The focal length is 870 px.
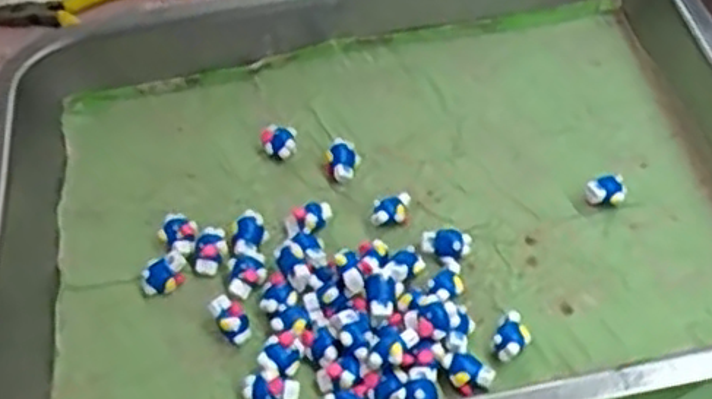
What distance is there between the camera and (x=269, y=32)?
51.0 cm

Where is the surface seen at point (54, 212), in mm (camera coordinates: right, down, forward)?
(-146, 6, 436)

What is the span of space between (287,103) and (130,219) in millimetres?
102

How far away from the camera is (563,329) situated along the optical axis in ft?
1.197

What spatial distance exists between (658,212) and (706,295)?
48mm

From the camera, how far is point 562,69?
460mm

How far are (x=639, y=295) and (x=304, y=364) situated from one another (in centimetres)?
14.7

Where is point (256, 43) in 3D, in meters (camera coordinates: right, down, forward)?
(-0.057, -0.091, 0.512)

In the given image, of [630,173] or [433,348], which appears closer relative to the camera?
[433,348]

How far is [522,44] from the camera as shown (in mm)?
477

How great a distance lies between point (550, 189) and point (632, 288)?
0.063 meters

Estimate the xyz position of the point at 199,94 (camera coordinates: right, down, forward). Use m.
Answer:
(-0.085, -0.057, 0.482)

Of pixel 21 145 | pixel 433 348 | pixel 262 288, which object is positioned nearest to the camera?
pixel 433 348

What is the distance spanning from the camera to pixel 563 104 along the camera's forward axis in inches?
17.49

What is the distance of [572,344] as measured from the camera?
35.9 centimetres

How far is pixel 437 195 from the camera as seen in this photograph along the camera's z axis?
1.386ft

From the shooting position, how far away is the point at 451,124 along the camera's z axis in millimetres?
448

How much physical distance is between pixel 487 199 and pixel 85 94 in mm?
229

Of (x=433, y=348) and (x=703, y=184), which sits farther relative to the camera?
(x=703, y=184)

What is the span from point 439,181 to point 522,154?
45 millimetres

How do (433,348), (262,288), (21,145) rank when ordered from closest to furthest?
(433,348) → (262,288) → (21,145)

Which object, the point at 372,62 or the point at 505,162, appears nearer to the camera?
the point at 505,162

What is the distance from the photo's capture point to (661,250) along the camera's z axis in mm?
386
